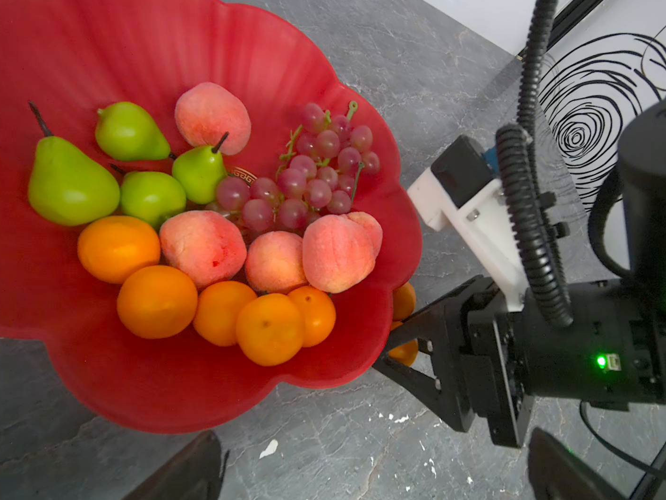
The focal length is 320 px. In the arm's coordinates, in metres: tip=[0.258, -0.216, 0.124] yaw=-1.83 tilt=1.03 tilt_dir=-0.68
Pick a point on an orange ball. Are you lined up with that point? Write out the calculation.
Orange ball: pixel (226, 297)
Where the gripper would land, going straight down: (258, 435)
Gap right in the image ≈ -0.036 m
Gap up in the image ≈ 0.061 m
Image right, in the arm's axes = (cos(yaw), sin(yaw)) = (cos(-1.83), sin(-1.83)) = (-0.256, -0.967)
Image up, in the arm's axes = (-sin(yaw), cos(yaw)) = (0.967, -0.256)
Move = gap right * image right + gap up * image up = -0.036 * (-0.256, -0.967) + 0.061 * (0.967, -0.256) = (0.068, 0.019) m
Target = tip + move = (0.258, -0.216) + (0.068, 0.019) = (0.326, -0.197) m
Distance to move = sqrt(0.068^2 + 0.019^2) = 0.071 m
Lined up (within 0.02 m)? 0.071 >= 0.02, so no
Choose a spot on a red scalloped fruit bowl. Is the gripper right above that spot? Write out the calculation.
Red scalloped fruit bowl: pixel (81, 43)
Where the gripper would land, going straight down: (258, 435)
Gap right in the image ≈ -0.128 m
Gap up in the image ≈ 0.178 m
Image right, in the arm's axes = (cos(yaw), sin(yaw)) = (cos(-1.83), sin(-1.83)) = (-0.256, -0.967)
Image up, in the arm's axes = (-sin(yaw), cos(yaw)) = (0.967, -0.256)
Move = gap right * image right + gap up * image up = -0.128 * (-0.256, -0.967) + 0.178 * (0.967, -0.256) = (0.205, 0.078) m
Target = tip + move = (0.258, -0.216) + (0.205, 0.078) = (0.463, -0.138) m
Distance to move = sqrt(0.205^2 + 0.078^2) = 0.219 m
Lined up (within 0.02 m)? 0.219 >= 0.02, so no
